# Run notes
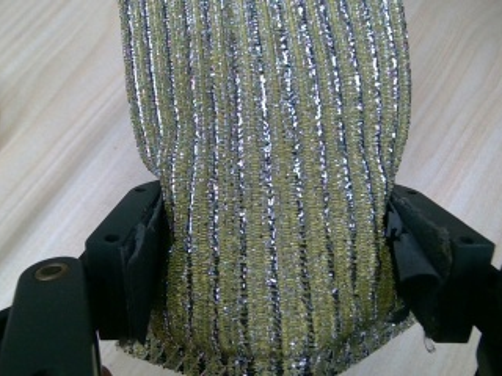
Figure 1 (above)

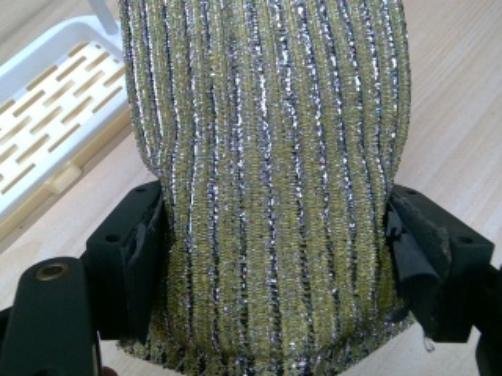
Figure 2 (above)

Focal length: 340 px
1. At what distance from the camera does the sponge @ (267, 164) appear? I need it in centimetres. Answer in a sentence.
The range from the camera to the sponge @ (267, 164) is 7.9 cm.
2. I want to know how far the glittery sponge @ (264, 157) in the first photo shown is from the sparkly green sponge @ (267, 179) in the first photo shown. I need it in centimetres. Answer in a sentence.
The distance of the glittery sponge @ (264, 157) in the first photo shown from the sparkly green sponge @ (267, 179) in the first photo shown is about 0.5 cm.
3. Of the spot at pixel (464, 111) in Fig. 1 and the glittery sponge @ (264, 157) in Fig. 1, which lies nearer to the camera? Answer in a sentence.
Of the spot at pixel (464, 111) in Fig. 1 and the glittery sponge @ (264, 157) in Fig. 1, nearest the camera position is the glittery sponge @ (264, 157) in Fig. 1.
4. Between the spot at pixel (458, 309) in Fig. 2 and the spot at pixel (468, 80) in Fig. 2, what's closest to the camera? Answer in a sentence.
Between the spot at pixel (458, 309) in Fig. 2 and the spot at pixel (468, 80) in Fig. 2, the one closer to the camera is the spot at pixel (458, 309) in Fig. 2.
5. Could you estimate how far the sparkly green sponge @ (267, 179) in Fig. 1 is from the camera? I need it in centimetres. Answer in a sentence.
The z-distance from the camera to the sparkly green sponge @ (267, 179) in Fig. 1 is 8.0 cm.
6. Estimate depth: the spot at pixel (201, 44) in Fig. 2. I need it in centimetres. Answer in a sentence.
From where the picture was taken, the spot at pixel (201, 44) in Fig. 2 is about 8.2 cm away.
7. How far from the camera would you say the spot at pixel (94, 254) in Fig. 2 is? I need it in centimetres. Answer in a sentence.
The camera depth at the spot at pixel (94, 254) in Fig. 2 is 6.6 cm.
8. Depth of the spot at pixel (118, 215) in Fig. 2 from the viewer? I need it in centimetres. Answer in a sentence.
From the lens, the spot at pixel (118, 215) in Fig. 2 is about 7.6 cm away.
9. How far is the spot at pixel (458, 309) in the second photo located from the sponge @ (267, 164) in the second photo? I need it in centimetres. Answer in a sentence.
In the real scene, the spot at pixel (458, 309) in the second photo and the sponge @ (267, 164) in the second photo are separated by 4.9 cm, point to point.
